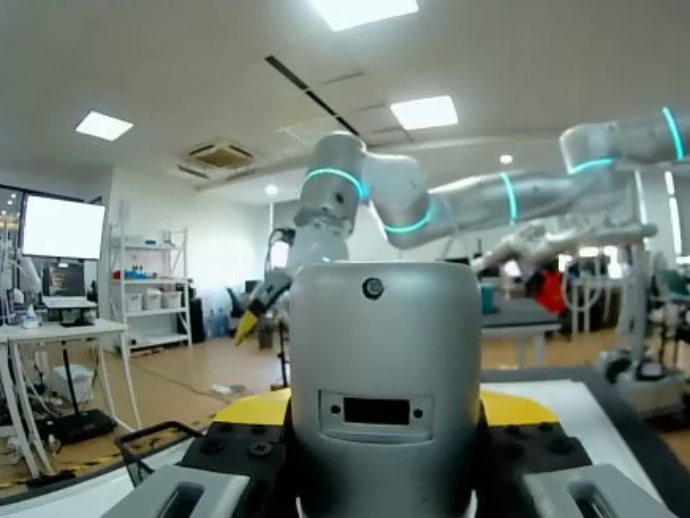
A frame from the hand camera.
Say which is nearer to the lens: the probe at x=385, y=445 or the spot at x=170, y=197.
probe at x=385, y=445

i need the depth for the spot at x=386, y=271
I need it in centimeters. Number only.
7.5

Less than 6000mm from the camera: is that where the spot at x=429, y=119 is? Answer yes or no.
Yes

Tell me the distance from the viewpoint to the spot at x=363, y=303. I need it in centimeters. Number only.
7.5

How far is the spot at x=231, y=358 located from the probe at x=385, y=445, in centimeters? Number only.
437.1

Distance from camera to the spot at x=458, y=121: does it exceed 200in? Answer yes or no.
No

